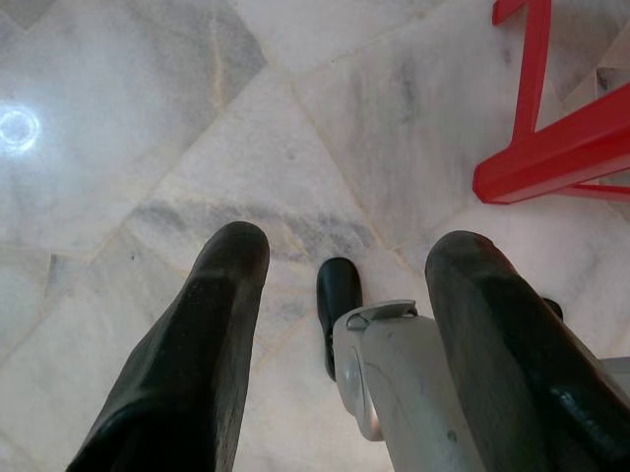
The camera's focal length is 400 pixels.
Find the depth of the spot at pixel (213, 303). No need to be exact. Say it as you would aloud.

Sixty-seven millimetres.

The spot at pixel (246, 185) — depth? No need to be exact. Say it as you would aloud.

Six hundred fifty millimetres.

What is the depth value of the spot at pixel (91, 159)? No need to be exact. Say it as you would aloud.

Six hundred fifty-one millimetres.

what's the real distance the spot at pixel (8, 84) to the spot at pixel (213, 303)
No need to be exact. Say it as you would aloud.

Eight hundred nine millimetres.

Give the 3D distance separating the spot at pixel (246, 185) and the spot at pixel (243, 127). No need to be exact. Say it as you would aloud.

Ninety-five millimetres.

